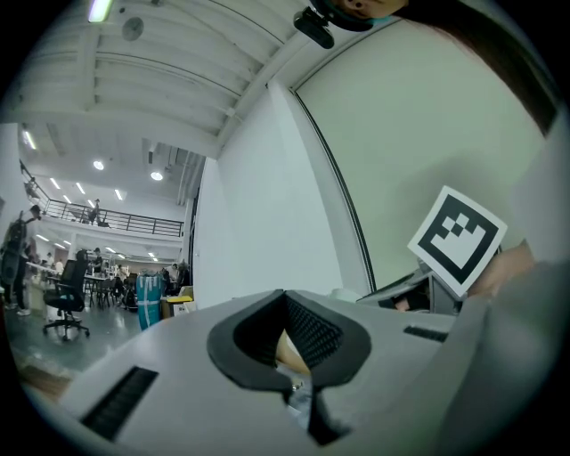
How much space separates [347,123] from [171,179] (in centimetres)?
766.8

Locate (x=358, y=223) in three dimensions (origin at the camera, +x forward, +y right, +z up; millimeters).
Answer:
(479, 285, 9)

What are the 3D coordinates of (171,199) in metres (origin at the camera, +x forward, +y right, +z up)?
(5.823, -5.995, 1.408)

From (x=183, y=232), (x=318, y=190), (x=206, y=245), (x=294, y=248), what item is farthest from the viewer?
(x=183, y=232)

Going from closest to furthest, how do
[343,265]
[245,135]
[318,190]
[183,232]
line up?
1. [343,265]
2. [318,190]
3. [245,135]
4. [183,232]

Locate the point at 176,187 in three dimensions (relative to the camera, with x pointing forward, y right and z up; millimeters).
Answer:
(5639, -5497, 1993)

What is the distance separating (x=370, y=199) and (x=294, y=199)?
0.302m

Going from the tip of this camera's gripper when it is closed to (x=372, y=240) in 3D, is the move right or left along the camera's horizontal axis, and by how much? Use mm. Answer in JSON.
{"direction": "right", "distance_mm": 313}

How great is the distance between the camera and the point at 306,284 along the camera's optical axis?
0.370 metres

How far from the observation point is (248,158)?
0.907 m

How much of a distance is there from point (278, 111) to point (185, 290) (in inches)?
125.14

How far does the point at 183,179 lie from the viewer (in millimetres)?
5163

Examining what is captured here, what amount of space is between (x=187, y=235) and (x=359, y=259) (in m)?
6.879

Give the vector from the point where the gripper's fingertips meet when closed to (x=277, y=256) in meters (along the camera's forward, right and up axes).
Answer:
(0.398, -0.035, -0.064)

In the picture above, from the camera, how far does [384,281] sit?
377 mm

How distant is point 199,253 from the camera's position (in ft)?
5.654

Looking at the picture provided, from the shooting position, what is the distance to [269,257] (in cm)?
54.3

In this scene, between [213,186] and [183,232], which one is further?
[183,232]

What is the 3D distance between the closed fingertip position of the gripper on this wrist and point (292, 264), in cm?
34.1

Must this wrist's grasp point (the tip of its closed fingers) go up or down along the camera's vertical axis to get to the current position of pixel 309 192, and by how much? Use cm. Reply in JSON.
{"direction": "up", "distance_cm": 15.8}

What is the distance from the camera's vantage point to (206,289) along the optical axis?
128.6 cm

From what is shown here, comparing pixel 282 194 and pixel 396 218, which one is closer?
pixel 396 218

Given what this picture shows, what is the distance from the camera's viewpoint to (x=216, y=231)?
3.867 feet

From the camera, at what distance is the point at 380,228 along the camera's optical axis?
42.3 cm

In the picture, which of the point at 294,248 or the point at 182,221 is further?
the point at 182,221

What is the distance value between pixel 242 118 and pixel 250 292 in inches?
68.34

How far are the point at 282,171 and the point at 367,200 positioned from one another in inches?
14.92
